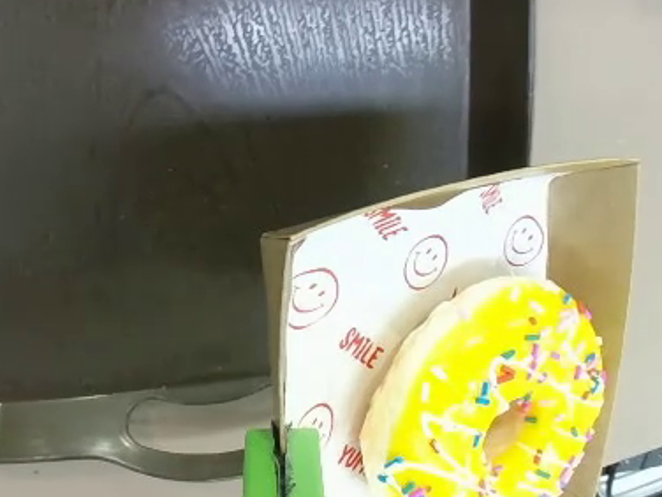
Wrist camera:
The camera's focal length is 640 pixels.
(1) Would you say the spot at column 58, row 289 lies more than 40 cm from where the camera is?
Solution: no
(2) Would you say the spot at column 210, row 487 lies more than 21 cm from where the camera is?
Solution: yes
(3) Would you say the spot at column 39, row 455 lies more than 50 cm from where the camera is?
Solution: no
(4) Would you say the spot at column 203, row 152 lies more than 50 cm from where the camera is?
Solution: no
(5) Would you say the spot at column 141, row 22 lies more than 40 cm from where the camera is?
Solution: no
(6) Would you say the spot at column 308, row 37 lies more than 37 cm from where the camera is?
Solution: no
